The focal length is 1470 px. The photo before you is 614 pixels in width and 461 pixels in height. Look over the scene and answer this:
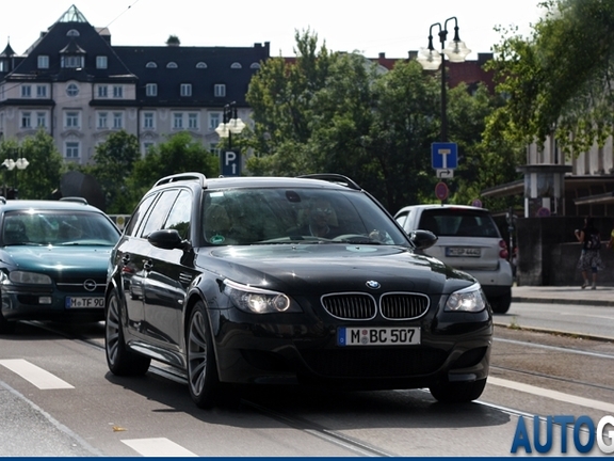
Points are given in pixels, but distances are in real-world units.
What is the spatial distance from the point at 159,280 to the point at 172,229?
1.41 ft

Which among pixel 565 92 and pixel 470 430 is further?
pixel 565 92

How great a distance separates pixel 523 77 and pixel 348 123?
3746cm

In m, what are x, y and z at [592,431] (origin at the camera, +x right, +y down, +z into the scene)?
(1.59, 1.12, 8.17)

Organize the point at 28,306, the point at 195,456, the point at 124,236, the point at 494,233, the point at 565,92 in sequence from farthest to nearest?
the point at 565,92, the point at 494,233, the point at 28,306, the point at 124,236, the point at 195,456

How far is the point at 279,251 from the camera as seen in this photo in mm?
9768

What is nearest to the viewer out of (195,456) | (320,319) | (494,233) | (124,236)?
(195,456)

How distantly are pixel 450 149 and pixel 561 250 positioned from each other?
28.8 ft

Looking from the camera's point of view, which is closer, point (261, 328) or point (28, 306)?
point (261, 328)

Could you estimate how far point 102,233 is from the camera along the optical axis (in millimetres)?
18680

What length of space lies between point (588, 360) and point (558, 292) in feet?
74.3

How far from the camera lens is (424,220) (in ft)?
75.5

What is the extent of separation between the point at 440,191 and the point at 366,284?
25.7 meters

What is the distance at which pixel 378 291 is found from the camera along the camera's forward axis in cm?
894

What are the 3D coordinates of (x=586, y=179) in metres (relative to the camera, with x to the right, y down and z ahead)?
(10.92, -1.98, 57.19)

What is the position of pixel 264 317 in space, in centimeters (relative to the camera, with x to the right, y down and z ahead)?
(-25, 53, 888)

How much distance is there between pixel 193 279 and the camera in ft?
31.9

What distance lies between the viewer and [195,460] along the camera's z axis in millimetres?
7232

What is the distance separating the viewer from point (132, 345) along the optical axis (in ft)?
37.4

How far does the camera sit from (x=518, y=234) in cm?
4270

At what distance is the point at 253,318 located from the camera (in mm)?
8894

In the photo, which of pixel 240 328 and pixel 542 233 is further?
pixel 542 233

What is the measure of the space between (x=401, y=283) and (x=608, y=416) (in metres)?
1.49
